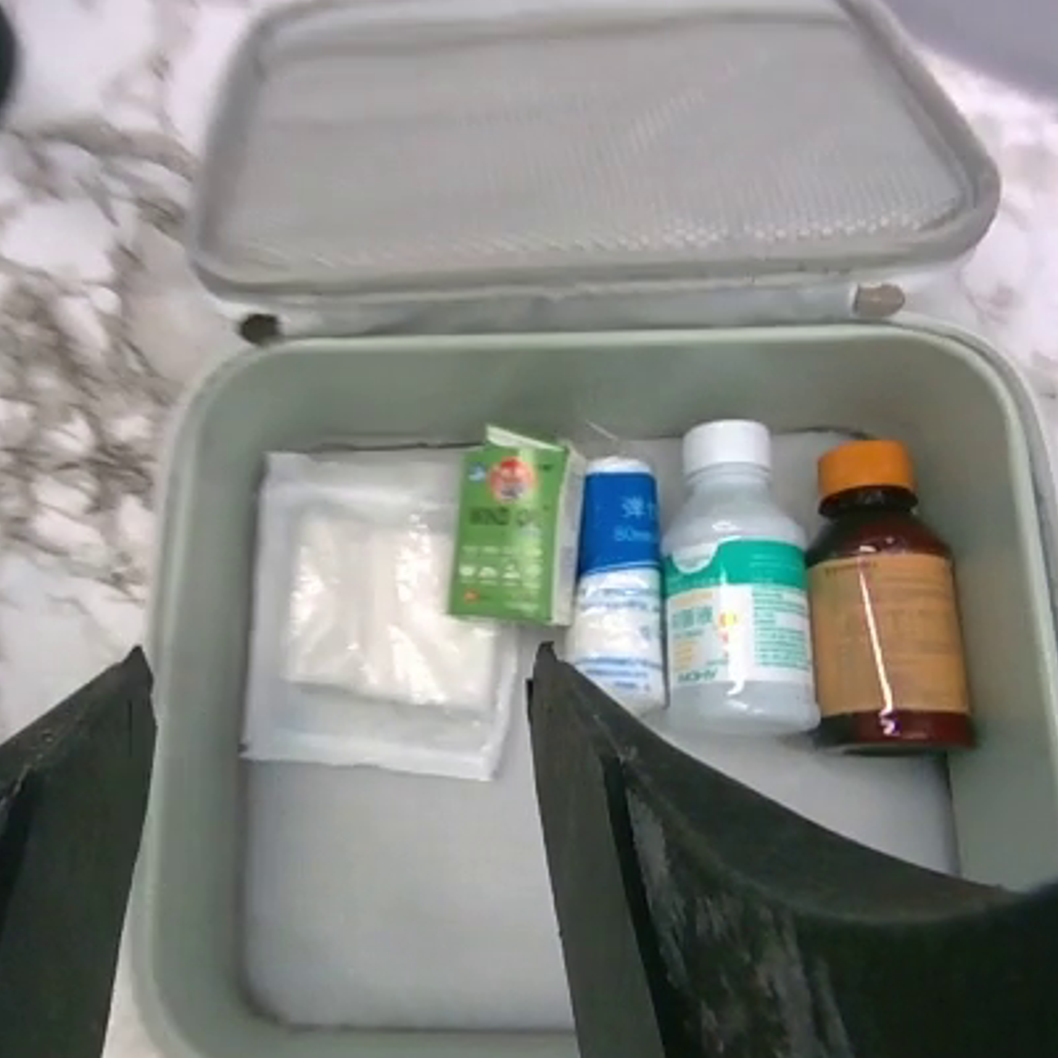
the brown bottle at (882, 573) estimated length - 100 mm
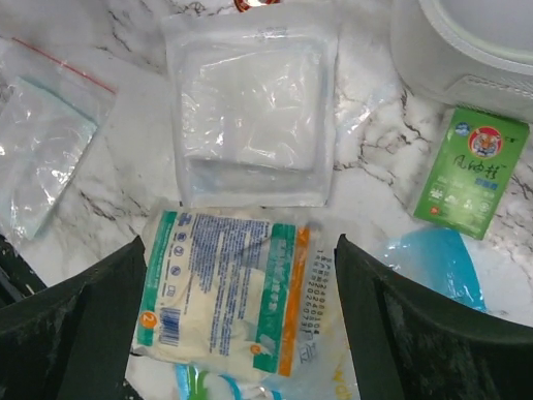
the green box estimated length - 57 mm
